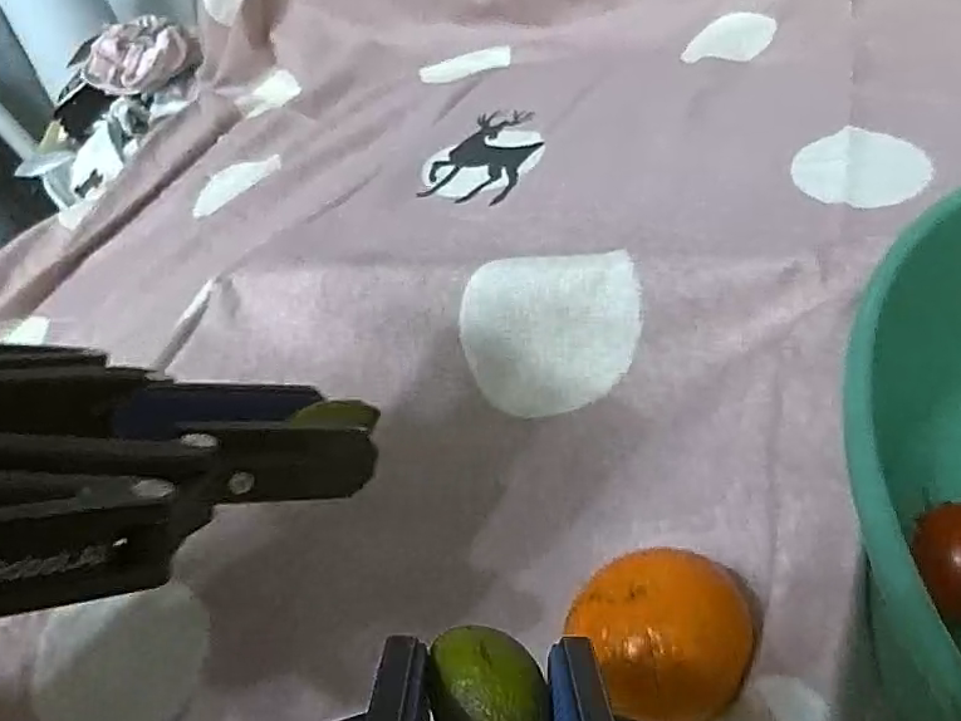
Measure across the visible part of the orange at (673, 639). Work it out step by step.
Physical size ≈ 4.3 cm
Edge pixels: (571, 603), (751, 668)
Size in pixels = √((751 - 571)² + (668 - 603)²) = 191 px
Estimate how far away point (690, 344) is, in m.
0.243
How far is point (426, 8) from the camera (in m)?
0.553
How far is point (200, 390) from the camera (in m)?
0.191
